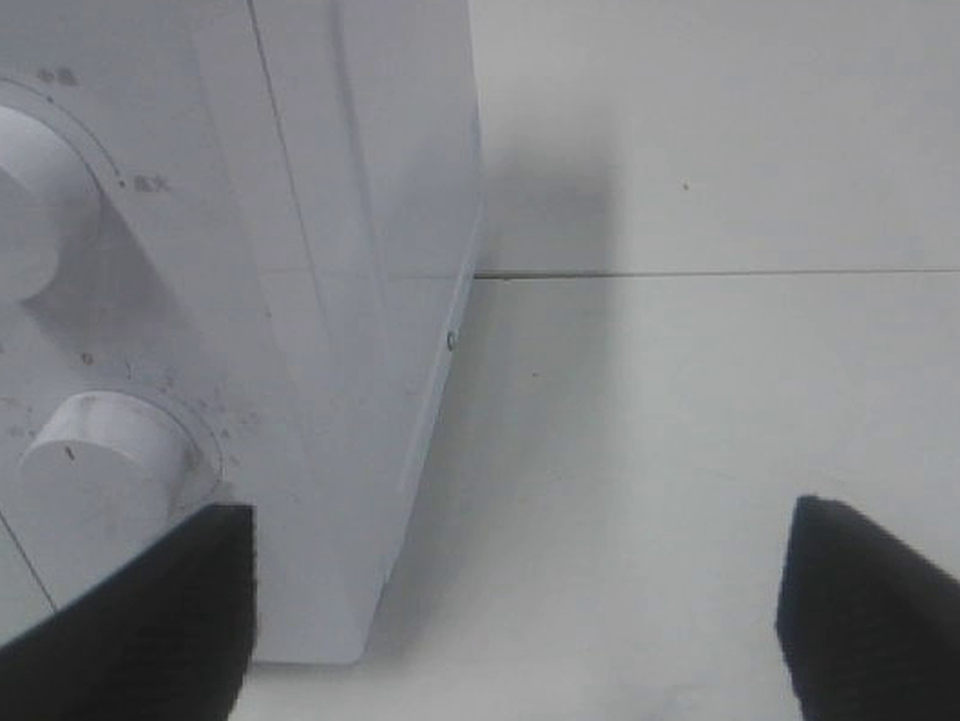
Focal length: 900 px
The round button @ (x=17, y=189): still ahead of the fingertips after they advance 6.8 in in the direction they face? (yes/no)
no
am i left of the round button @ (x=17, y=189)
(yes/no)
no
